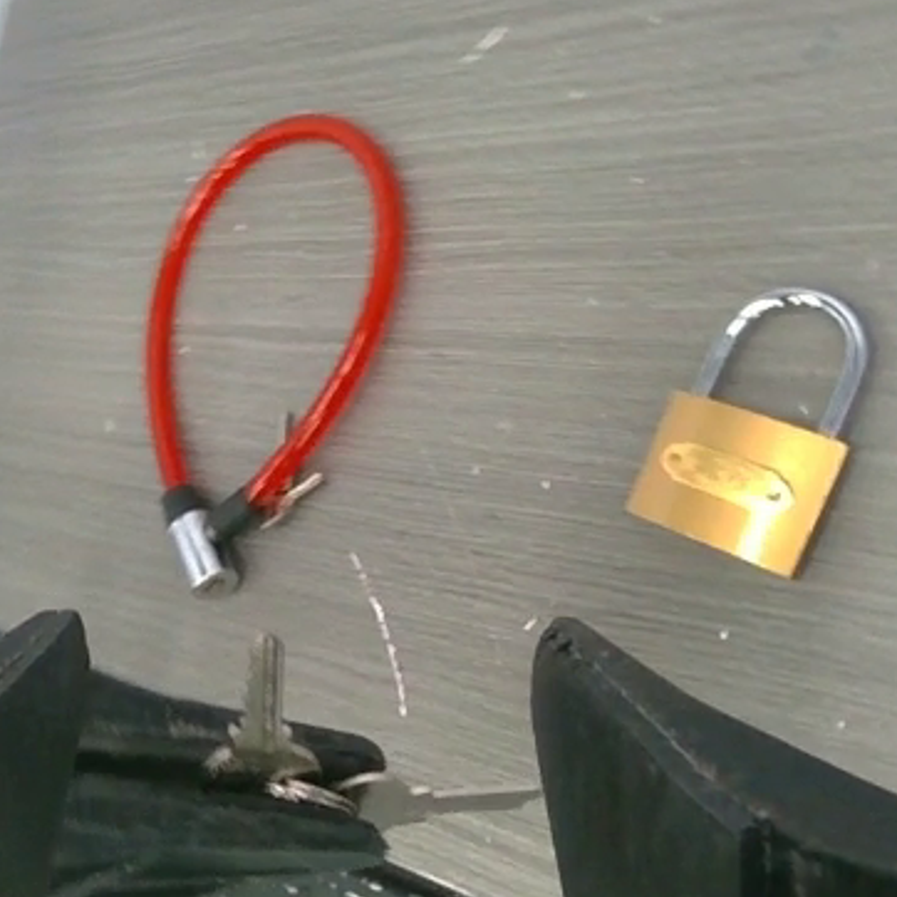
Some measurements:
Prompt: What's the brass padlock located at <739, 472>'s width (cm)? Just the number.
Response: 6.1

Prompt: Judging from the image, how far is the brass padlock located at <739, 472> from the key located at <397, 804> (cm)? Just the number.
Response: 24.7

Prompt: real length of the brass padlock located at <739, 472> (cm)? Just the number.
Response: 10.1

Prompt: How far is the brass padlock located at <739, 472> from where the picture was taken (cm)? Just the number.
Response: 38.1

